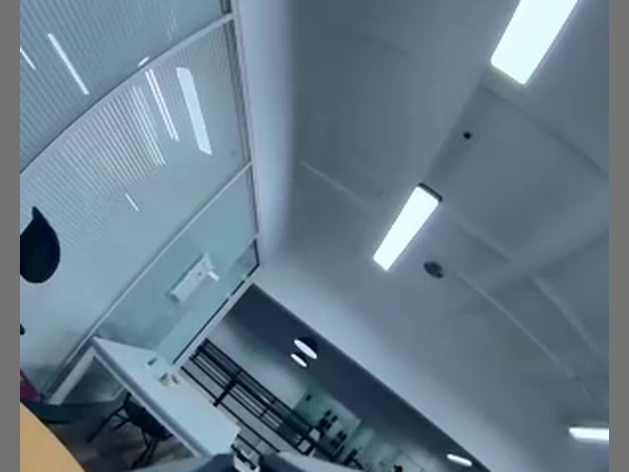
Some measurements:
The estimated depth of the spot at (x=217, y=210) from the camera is 7.2 feet.
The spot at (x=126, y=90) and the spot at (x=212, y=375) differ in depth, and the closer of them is the spot at (x=126, y=90).
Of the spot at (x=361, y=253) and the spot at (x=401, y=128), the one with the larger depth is the spot at (x=361, y=253).
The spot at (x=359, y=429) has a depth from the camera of 14.4 feet.
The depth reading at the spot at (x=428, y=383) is 11.9 feet.
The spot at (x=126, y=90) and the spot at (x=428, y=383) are 13.9 feet apart.
